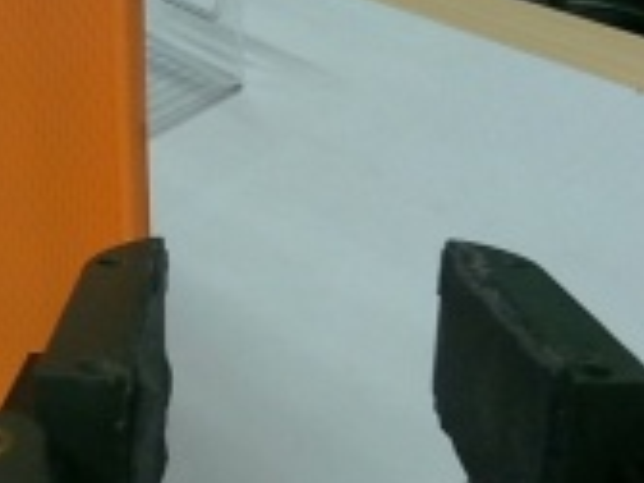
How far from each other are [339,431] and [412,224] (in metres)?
0.109

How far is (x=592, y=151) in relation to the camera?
38.9cm

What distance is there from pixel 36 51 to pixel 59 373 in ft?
0.293

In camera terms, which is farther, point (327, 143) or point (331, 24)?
point (331, 24)

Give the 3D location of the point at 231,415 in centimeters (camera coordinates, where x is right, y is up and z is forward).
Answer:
(-3.0, -5.7, 26.9)

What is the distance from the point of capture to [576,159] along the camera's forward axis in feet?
1.264

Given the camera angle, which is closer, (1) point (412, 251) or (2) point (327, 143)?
(1) point (412, 251)

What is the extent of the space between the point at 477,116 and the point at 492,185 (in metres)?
0.055

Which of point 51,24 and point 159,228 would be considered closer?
point 51,24

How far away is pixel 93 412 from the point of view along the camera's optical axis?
0.066m

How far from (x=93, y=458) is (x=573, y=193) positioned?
32.6 cm

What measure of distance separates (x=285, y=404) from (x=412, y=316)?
62mm

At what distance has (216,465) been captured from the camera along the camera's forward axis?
0.255 metres

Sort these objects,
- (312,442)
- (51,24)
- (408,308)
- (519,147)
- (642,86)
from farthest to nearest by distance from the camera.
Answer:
1. (642,86)
2. (519,147)
3. (408,308)
4. (312,442)
5. (51,24)

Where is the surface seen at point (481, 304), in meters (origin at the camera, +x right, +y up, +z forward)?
(0.016, -0.007, 0.088)

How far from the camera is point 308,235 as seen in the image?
1.113ft

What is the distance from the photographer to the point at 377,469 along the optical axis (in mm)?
257

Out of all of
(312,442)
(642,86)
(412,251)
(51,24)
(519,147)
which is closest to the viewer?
(51,24)

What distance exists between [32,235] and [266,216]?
204 mm

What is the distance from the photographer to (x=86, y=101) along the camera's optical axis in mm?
141

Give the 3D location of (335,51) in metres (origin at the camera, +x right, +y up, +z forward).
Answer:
(0.006, 0.102, 0.455)

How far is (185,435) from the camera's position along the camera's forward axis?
0.263 metres

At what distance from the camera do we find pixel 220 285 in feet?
1.035
